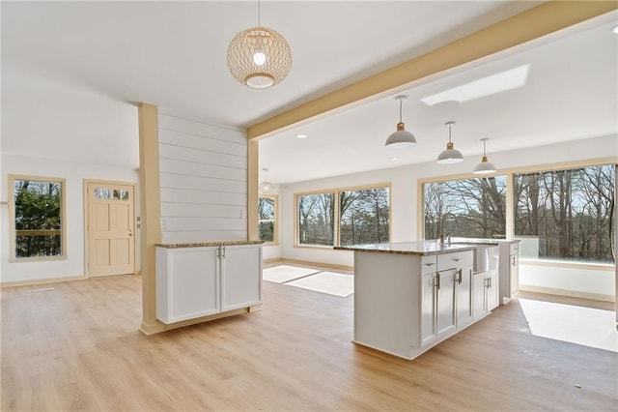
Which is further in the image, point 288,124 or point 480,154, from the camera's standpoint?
point 480,154

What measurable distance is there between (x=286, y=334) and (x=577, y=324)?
3290 millimetres

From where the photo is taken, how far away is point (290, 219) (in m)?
10.0

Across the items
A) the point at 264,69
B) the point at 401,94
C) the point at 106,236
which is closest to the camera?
the point at 264,69

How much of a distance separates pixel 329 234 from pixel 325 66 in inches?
263

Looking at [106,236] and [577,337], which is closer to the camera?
[577,337]

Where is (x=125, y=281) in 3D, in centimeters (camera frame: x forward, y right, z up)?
(654, -363, -149)

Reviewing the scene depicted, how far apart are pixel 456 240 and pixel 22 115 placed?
239 inches

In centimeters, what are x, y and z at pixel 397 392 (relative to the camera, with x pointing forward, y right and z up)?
(227, 60, -127)

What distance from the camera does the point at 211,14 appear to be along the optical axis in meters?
2.08

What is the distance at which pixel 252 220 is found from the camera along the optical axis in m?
4.59

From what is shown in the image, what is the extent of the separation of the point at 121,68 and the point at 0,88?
1.44 meters

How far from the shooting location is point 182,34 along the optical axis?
2287mm

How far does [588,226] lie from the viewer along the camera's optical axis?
5203mm

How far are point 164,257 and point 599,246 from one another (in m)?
6.19

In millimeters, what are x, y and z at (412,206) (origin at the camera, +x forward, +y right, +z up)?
(7199, 2254, -10)

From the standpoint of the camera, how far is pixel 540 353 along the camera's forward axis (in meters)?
2.92

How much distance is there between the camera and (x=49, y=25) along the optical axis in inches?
85.4

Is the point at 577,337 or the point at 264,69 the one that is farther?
the point at 577,337

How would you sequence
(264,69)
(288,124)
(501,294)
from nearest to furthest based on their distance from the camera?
(264,69) → (288,124) → (501,294)

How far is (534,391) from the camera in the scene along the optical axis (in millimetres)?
2287

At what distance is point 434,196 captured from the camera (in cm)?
698

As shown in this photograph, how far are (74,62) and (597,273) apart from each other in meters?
7.04
